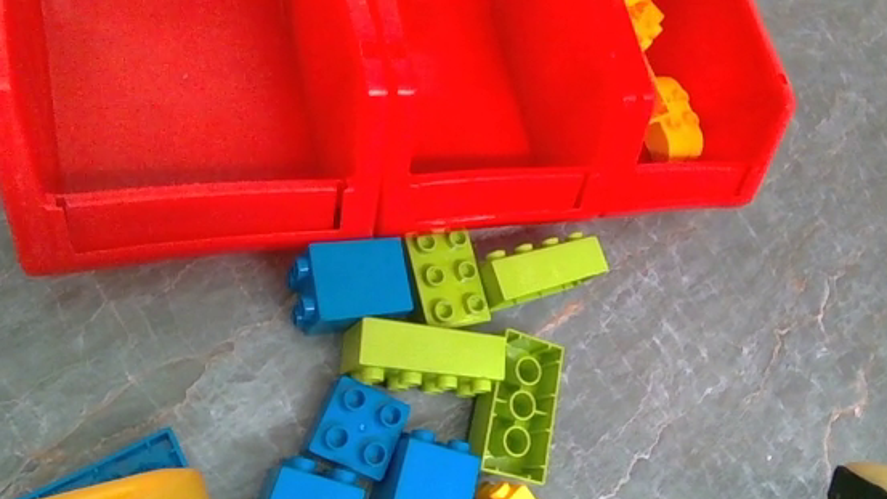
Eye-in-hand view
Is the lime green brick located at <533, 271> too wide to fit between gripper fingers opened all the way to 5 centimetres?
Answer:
No.
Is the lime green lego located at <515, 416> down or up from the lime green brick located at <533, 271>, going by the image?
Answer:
Down.
